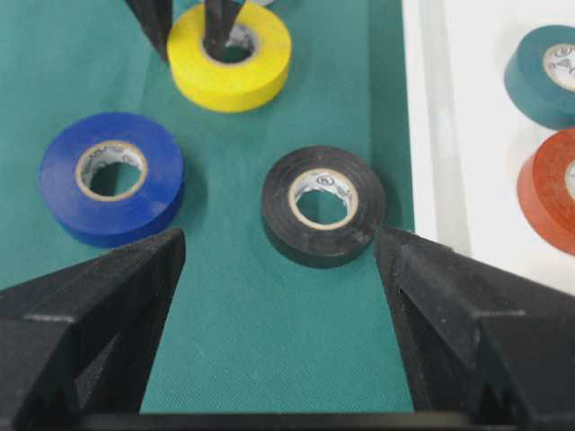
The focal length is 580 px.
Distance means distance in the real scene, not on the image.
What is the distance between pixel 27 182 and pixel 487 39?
0.298 metres

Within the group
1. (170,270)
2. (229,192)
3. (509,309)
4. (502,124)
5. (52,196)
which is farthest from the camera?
(502,124)

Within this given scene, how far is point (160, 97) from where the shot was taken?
35.0cm

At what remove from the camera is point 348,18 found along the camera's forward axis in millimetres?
387

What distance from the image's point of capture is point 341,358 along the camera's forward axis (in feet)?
0.948

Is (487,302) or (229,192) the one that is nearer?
(487,302)

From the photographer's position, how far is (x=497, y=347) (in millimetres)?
81

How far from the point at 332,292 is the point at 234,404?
0.075 metres

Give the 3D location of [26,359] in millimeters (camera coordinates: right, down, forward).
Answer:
(-36, 19, 81)

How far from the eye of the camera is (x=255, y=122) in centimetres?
34.6

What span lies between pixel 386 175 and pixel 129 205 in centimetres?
14.4

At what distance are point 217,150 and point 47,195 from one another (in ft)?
0.315

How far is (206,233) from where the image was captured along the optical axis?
0.314 metres

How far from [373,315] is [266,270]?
60mm

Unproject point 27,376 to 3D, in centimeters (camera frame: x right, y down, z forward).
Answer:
(-3.5, 2.1, 8.0)

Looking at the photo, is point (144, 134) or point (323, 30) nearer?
point (144, 134)

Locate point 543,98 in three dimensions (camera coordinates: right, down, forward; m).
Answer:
(0.152, -0.074, 0.341)

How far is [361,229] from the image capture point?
0.987 feet

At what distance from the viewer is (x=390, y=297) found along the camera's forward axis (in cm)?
14.0

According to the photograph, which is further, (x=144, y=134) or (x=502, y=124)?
(x=502, y=124)

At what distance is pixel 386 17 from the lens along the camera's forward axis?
0.389m

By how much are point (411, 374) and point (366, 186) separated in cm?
19.5

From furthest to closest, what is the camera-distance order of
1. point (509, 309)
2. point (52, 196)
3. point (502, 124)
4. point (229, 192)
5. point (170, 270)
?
point (502, 124) → point (229, 192) → point (52, 196) → point (170, 270) → point (509, 309)
